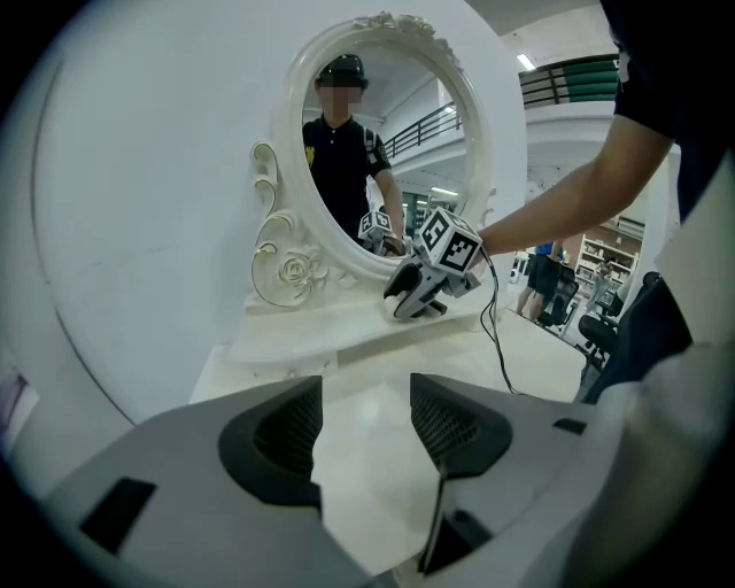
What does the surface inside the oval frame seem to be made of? Mirrored glass
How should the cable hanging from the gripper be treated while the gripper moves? Keep it slack and avoid snagging it.
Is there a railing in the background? Yes, there is.
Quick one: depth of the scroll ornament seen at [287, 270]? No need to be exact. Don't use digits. thirty-one centimetres
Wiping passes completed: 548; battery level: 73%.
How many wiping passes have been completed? 548 wiping passes have been completed.
